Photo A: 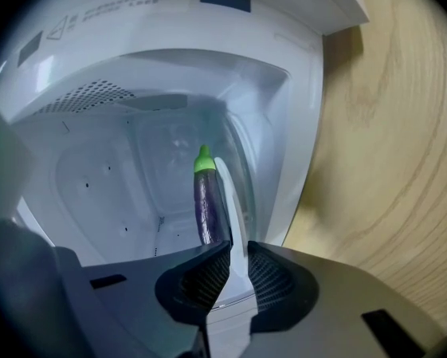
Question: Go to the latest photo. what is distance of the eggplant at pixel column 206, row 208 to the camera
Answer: Its depth is about 13.5 centimetres.

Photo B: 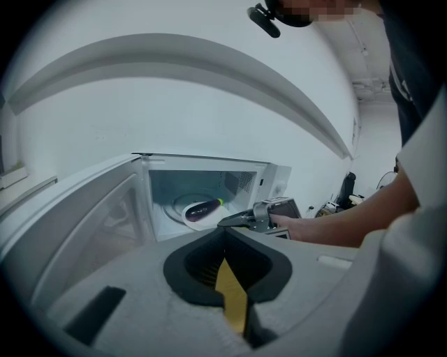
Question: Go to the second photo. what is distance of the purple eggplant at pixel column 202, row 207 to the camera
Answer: Its depth is about 35.4 centimetres.

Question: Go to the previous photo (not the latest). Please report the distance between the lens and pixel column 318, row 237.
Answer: Looks like 8.9 centimetres.

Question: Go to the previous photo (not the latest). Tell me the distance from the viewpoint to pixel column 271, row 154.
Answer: I'd estimate 7.5 centimetres.

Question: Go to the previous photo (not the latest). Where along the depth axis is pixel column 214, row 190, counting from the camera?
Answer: About 14.0 centimetres from the camera.

